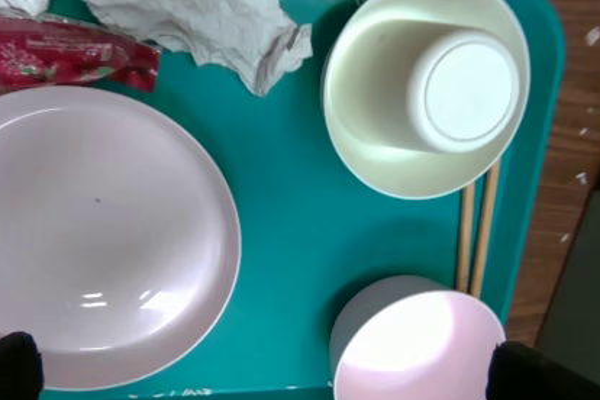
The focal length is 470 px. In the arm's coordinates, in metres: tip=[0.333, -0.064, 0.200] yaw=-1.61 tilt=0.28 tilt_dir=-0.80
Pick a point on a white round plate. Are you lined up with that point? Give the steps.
White round plate: pixel (67, 222)
Going straight down, the gripper lands at: (202, 169)
Error right in the picture ≈ -0.079 m
Error up in the picture ≈ -0.032 m
Picture right, in the arm's axes = (cos(yaw), sin(yaw)) = (cos(-1.61), sin(-1.61)) = (-0.039, -0.999)
Picture up, in the arm's axes = (-sin(yaw), cos(yaw)) = (0.999, -0.039)
Move = error right * picture right + error up * picture up = -0.079 * (-0.039, -0.999) + (-0.032) * (0.999, -0.039) = (-0.029, 0.080) m
New position = tip + move = (0.333, -0.064) + (-0.029, 0.080) = (0.304, 0.016) m
Length of the move = sqrt((-0.029)^2 + 0.080^2) = 0.085 m
Lined up (within 0.02 m)? 0.085 >= 0.02, so no
